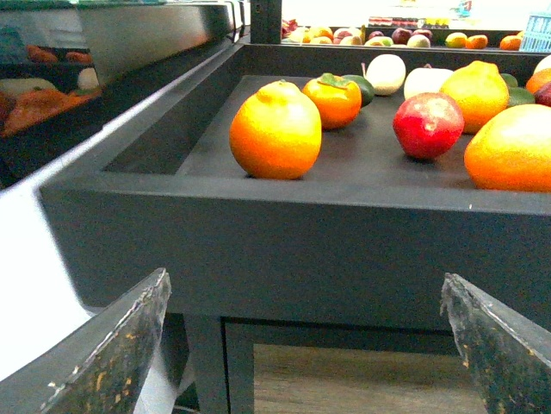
### gripper aperture needed for the orange seen at x=275, y=129 (mm)?
Approx. 87 mm

### How far off is the orange seen at x=275, y=129 from whoever took this picture (mm)?
Approx. 285 mm

